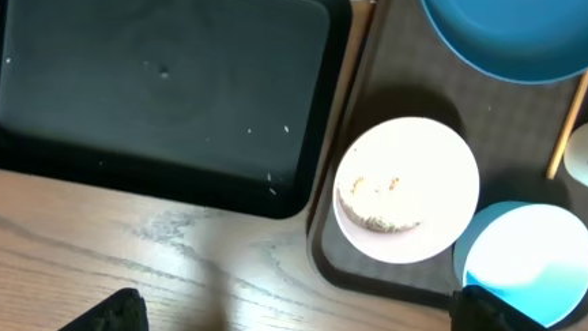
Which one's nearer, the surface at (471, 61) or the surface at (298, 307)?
The surface at (471, 61)
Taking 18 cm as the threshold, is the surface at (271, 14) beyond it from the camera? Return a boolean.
True
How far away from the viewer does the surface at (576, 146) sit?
38.7 cm
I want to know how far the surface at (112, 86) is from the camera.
35.8 cm
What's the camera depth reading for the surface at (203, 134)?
37.4 cm
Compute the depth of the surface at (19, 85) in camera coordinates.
35.1 cm
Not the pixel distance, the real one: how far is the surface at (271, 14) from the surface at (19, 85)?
21.0 cm
